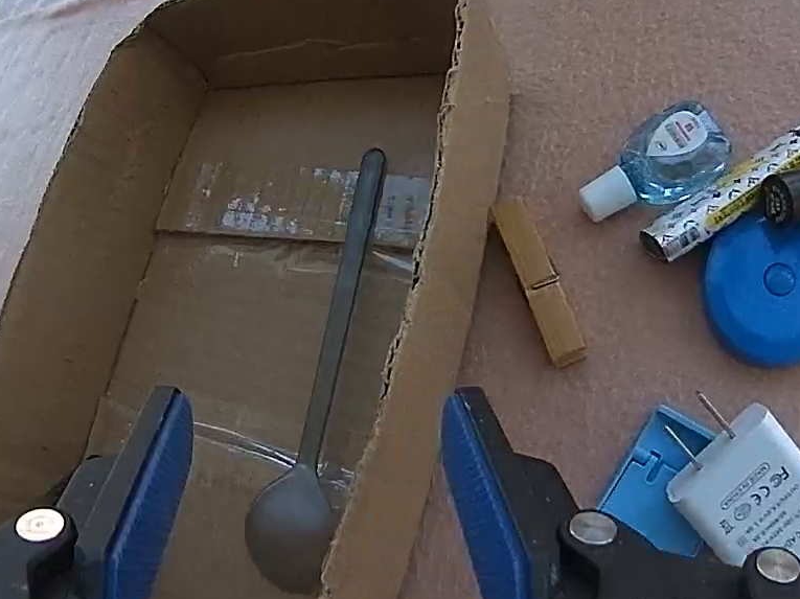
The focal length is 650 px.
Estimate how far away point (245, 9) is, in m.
0.259
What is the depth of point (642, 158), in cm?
19.3
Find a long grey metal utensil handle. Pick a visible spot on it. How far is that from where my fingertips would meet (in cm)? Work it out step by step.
Where the fingertips would meet: at (320, 413), depth ≈ 12.9 cm
Long grey metal utensil handle: at (366, 201), depth ≈ 24.3 cm
Ahead = object depth - fingertip depth = 24.3 - 12.9 = 11.4 cm
Right of the fingertips ≈ 1.8 cm
Down from the fingertips ≈ -4.9 cm
Distance = √(ahead² + right² + down²) = √(11.4² + 1.8² + (-4.9)²) = 12.5 cm
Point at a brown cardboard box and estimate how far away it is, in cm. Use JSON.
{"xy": [181, 252], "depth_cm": 28.8}
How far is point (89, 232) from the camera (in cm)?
27.3
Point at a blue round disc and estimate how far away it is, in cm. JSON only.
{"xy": [773, 285], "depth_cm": 15.8}
